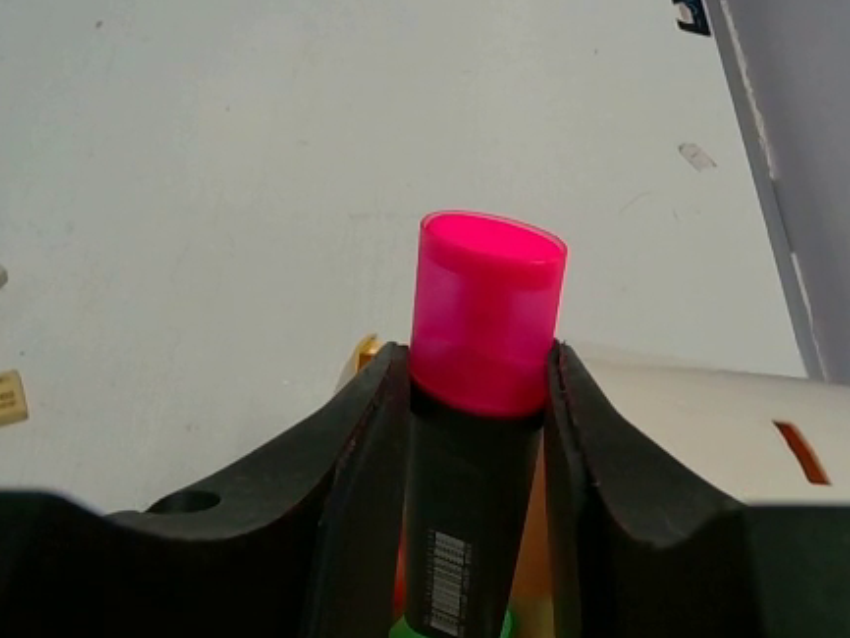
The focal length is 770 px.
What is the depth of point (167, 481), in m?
0.369
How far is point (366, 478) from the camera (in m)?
0.091
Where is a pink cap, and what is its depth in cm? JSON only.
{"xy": [487, 271], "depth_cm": 12.8}
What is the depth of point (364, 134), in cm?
52.1
